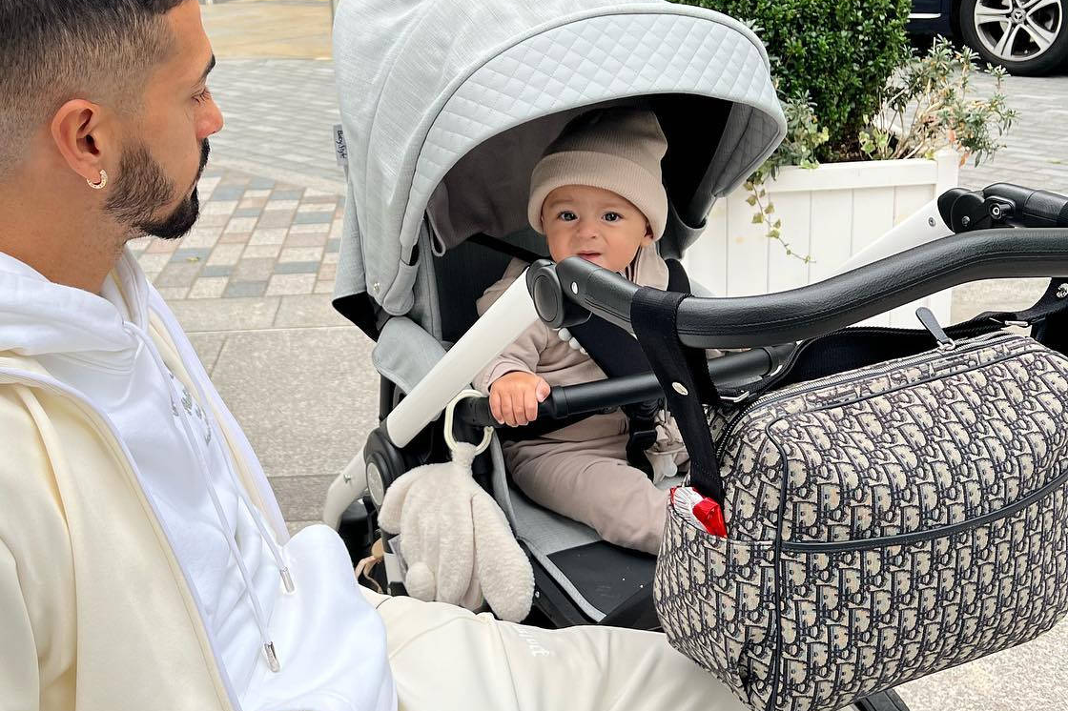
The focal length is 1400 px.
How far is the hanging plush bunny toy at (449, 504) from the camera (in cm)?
242.4
